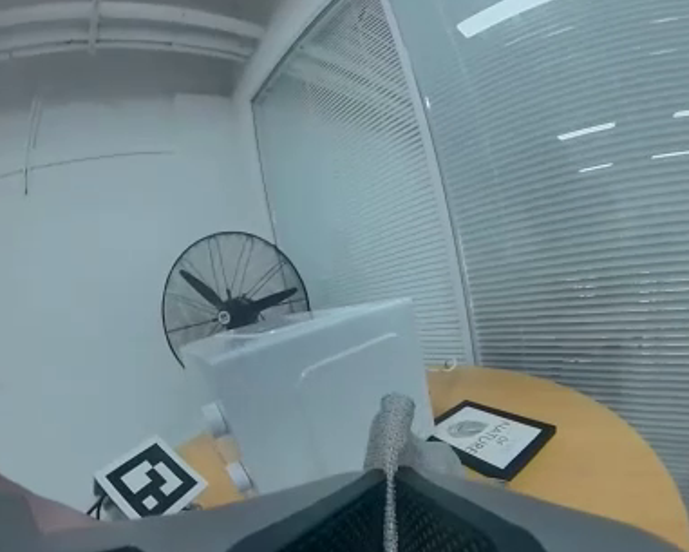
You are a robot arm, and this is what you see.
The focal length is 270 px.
[request] From where the camera stands, is the grey cloth @ (391, 469) or point (299, 129) closer?
[reply] the grey cloth @ (391, 469)
[request] Q: distance between point (299, 129) and the grey cloth @ (391, 469)? Measure in m.
[reply] 1.47 meters
[request] In this image, which is closer: point (597, 321) or point (297, 129)?
[reply] point (597, 321)
[request] In this picture, how far from the camera is point (263, 266)? Measure in m.
[reply] 1.25 meters
[request] Work out how far point (427, 109) is from the camera's viewpoint. Measure in m.
[reply] 0.80 meters
[request] What depth does the camera see point (196, 205) at? Measure in m.
[reply] 1.54 meters
